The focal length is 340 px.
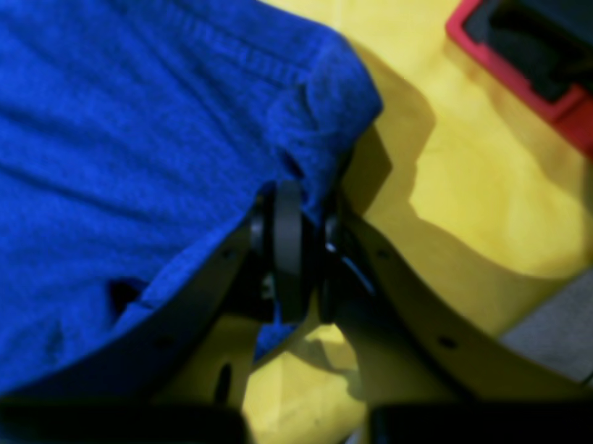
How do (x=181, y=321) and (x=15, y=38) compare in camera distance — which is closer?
(x=181, y=321)

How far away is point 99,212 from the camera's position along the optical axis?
160mm

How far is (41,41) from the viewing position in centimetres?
16.4

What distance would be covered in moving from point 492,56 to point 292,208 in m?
0.094

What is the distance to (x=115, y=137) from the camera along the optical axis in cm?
15.7

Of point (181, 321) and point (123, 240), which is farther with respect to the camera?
point (123, 240)

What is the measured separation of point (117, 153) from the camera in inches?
6.17

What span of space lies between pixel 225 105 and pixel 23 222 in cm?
11.5

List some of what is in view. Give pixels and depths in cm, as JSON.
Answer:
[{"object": "T-shirt", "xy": [84, 154], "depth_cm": 16.1}]

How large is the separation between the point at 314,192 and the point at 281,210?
1.2 cm

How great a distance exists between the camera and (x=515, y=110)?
123 millimetres

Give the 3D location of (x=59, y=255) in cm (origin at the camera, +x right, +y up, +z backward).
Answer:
(-11.0, -1.6, -16.8)

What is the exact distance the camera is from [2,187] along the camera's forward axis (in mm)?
174

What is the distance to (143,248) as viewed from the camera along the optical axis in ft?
0.511

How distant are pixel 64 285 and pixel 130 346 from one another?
136 millimetres

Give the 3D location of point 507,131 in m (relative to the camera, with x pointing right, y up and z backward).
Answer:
(0.082, 0.036, -0.125)

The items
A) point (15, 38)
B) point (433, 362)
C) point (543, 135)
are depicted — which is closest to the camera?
point (433, 362)

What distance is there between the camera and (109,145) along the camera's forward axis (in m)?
0.158
